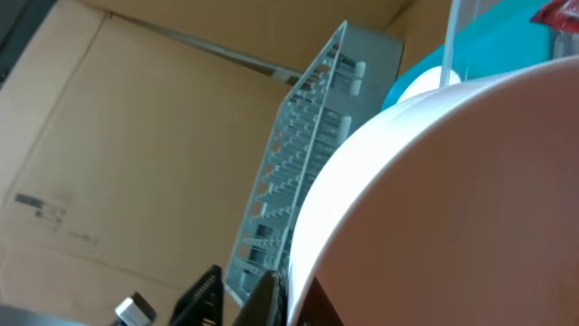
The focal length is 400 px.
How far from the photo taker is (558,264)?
138 mm

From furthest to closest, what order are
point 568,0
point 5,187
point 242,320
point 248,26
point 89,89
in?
point 89,89, point 5,187, point 248,26, point 568,0, point 242,320

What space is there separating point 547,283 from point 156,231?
1044 mm

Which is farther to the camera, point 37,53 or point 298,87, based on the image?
point 37,53

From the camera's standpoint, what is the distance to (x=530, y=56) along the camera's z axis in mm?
346

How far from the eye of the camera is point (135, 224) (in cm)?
106.6

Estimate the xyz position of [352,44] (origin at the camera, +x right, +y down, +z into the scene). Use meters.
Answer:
(0.100, -0.189, 0.630)

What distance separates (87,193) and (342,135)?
765 millimetres

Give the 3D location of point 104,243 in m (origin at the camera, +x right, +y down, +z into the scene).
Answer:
(-0.476, 0.207, 1.042)

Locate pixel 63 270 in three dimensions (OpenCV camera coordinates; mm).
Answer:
(-565, 269, 1010)

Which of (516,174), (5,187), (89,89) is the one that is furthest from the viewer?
(89,89)

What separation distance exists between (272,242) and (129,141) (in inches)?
19.42

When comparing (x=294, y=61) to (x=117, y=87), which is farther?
(x=117, y=87)

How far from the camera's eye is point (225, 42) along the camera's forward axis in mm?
1043

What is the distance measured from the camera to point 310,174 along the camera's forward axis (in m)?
0.58

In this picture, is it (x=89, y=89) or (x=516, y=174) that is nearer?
(x=516, y=174)

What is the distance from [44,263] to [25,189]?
0.19 m

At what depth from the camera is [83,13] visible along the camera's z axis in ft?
3.68

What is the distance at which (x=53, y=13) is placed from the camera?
1103 mm

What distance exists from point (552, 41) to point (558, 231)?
0.24 m

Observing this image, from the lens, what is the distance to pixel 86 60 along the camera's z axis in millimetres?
1104

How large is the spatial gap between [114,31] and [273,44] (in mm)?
497

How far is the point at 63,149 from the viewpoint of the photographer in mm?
1053
